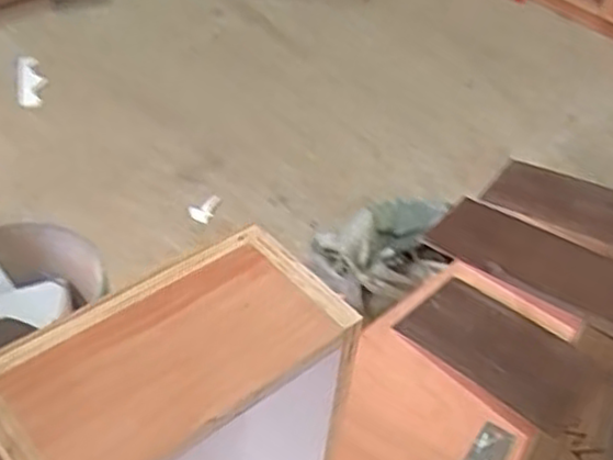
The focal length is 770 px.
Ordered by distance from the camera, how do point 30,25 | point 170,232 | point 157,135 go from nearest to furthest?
point 170,232 < point 157,135 < point 30,25

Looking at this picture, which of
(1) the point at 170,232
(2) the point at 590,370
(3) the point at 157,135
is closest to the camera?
(2) the point at 590,370

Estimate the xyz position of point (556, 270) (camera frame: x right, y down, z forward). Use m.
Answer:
(0.396, 0.064, 1.215)

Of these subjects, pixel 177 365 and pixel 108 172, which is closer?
pixel 177 365

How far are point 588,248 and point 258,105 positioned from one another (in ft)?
4.555

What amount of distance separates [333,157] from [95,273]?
2.985ft

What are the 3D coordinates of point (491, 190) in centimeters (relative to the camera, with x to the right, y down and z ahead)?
(32.8, -7.0, 135.7)

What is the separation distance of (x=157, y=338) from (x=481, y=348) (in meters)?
0.653

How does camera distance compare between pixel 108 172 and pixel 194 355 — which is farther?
pixel 108 172

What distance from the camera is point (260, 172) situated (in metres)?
2.140

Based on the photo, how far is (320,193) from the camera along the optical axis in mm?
2010

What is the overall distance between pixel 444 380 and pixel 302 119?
4.517ft

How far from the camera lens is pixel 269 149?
7.335 feet

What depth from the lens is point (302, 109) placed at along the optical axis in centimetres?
234.4

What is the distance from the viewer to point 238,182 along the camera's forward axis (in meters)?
2.066

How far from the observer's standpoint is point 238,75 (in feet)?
8.415

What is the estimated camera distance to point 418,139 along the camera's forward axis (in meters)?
2.181

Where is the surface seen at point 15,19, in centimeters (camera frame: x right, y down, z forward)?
(-96.4, -69.9, 257.4)

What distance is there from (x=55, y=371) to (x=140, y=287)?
3.83 inches

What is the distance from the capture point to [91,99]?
7.574 feet

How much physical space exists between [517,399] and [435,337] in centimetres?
14.6

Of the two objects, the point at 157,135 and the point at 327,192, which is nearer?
the point at 327,192

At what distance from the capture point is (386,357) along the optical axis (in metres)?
1.092
